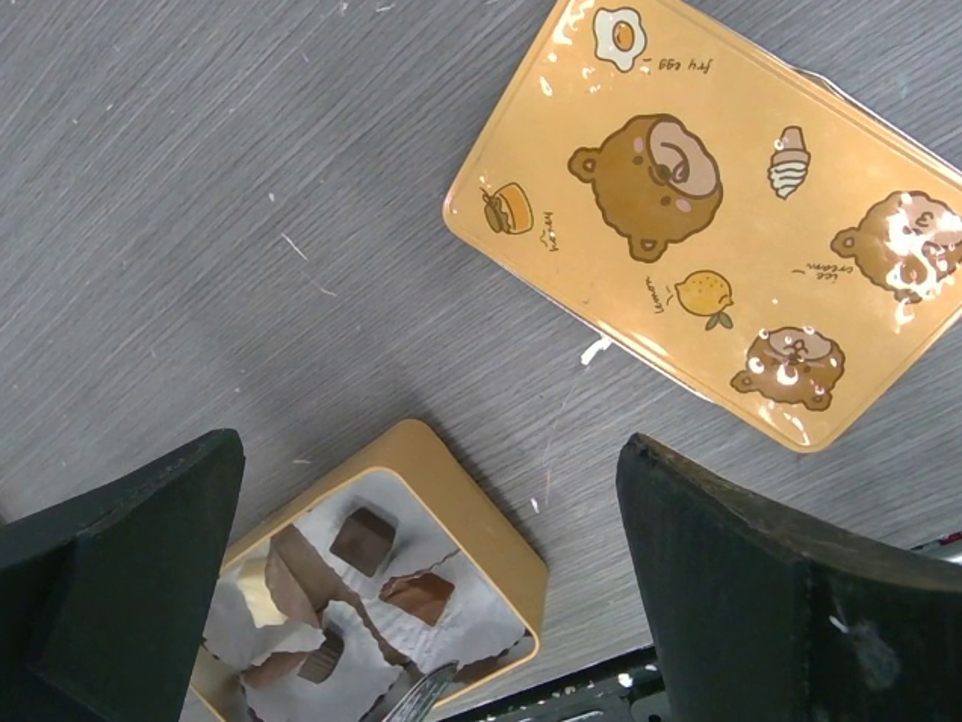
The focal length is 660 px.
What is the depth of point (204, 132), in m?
0.30
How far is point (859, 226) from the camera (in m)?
0.24
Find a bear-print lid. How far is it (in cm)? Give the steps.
Position in the image: (687, 188)
Opposite edges: (518, 75), (926, 347)
Size in the image = sqrt((926 - 518)^2 + (347 - 75)^2) = 490 px
Physical size ≈ 18.7 cm
Depth = focal length * physical size / size in the image = 660 * 18.7 / 490 = 25.2 cm
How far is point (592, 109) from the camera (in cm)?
24.9
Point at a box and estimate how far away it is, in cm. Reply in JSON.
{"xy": [406, 457], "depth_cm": 29.1}
